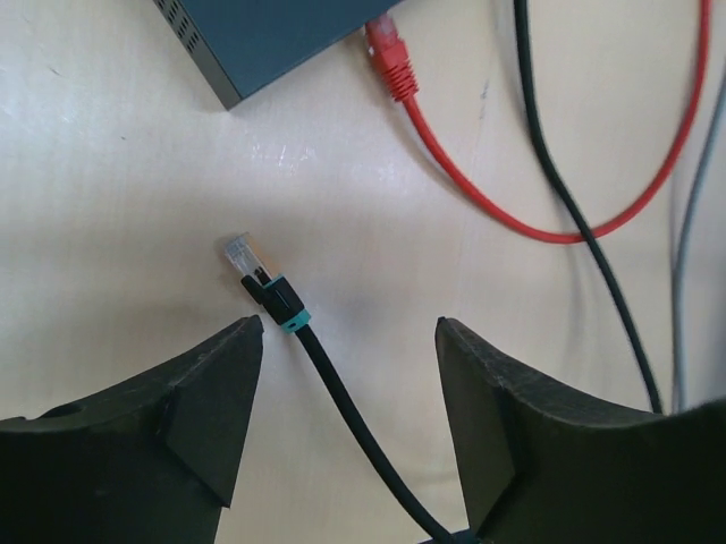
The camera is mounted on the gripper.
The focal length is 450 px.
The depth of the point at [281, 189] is 18.8 cm.
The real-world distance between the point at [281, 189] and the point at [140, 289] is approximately 6.8 cm.
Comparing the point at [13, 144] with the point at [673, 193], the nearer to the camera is the point at [13, 144].
